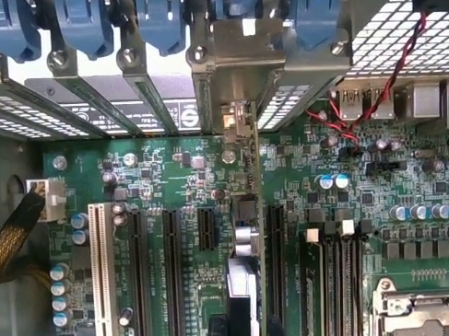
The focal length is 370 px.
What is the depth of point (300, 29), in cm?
9.6
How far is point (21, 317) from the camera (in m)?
0.196
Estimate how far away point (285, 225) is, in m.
0.218
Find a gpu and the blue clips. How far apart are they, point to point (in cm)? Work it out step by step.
Gpu: at (242, 308), depth ≈ 13.7 cm
Blue clips: at (80, 17), depth ≈ 9.1 cm
Offset across the image ≈ 9.5 cm
Depth offset = 13.7 - 9.1 = 4.6 cm
Straight-line distance = √(offset across the image² + depth offset²) = √(9.5² + 4.6²) = 10.6 cm
